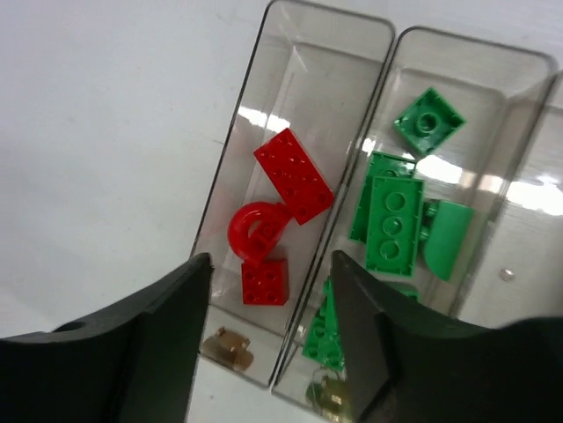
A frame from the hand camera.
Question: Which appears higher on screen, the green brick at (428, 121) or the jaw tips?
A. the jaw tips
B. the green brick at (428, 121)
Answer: B.

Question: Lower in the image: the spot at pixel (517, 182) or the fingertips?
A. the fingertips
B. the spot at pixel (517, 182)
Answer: A.

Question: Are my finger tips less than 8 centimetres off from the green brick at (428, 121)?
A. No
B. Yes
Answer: A.

